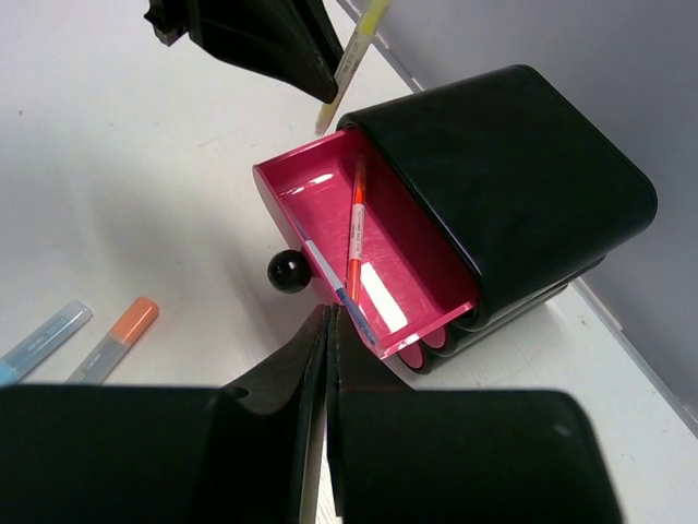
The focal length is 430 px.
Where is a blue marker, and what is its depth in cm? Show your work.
Position in the image: (57, 330)
Edges: (32, 332), (50, 353)
Apparent span = sqrt((50 - 32)^2 + (353 - 332)^2) = 28 px
Real span ≈ 2.3 cm
Distance = focal length * real span / apparent span = 430 * 2.3 / 28 = 35.3 cm
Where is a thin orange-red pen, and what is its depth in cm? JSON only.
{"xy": [360, 180], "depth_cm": 34.6}
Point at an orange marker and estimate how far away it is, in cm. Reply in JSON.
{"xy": [95, 368], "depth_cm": 36.5}
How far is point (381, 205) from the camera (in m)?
0.335
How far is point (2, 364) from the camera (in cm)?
35.1
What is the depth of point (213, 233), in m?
0.463
